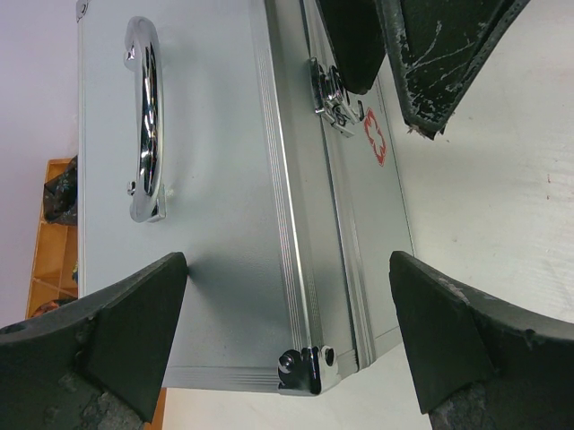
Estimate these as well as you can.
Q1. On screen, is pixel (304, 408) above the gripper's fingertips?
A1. no

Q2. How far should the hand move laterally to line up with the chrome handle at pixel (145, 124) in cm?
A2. left by 6.0

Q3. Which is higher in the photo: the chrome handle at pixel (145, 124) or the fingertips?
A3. the chrome handle at pixel (145, 124)

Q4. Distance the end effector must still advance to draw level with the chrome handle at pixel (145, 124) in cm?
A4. 4.5

